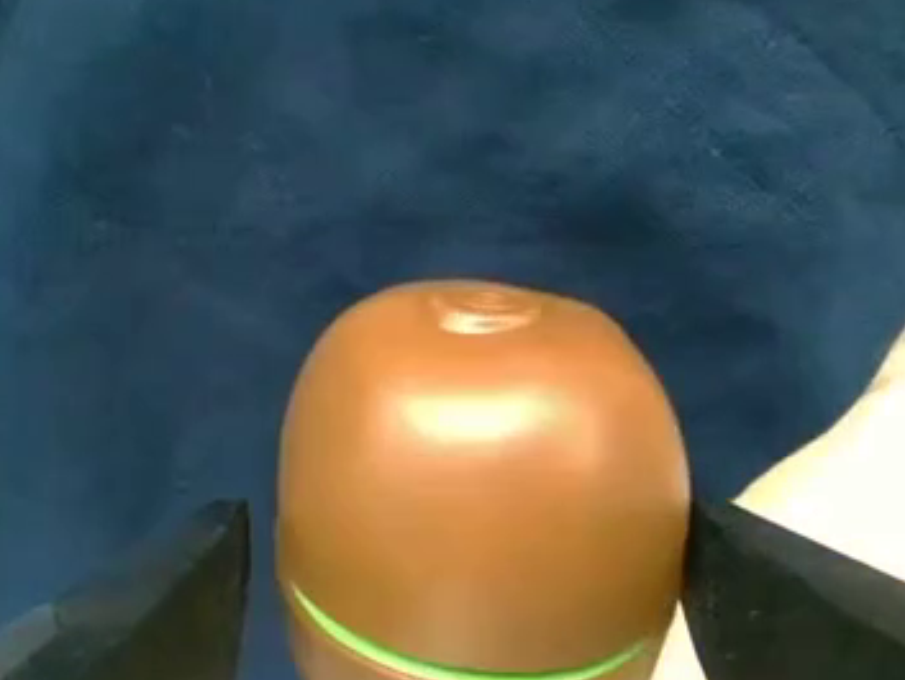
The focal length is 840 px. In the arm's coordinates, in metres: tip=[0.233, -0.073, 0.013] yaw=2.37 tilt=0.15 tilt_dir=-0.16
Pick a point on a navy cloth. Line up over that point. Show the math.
Navy cloth: pixel (70, 229)
Spot straight below the gripper: (474, 527)
Offset right in the image ≈ -0.058 m
Offset up in the image ≈ 0.033 m
Image right, in the arm's axes = (cos(yaw), sin(yaw)) = (cos(2.37), sin(2.37)) = (-0.717, 0.697)
Image up, in the arm's axes = (-sin(yaw), cos(yaw)) = (-0.697, -0.717)
Move = offset right · image right + offset up · image up = -0.058 · (-0.717, 0.697) + 0.033 · (-0.697, -0.717) = (0.019, -0.064) m
New position = tip + move = (0.233, -0.073) + (0.019, -0.064) = (0.252, -0.137) m
Distance to move = √(0.019² + (-0.064)²) = 0.067 m
Lined up to begin with (within 0.02 m)? 0.067 ≥ 0.02, so no
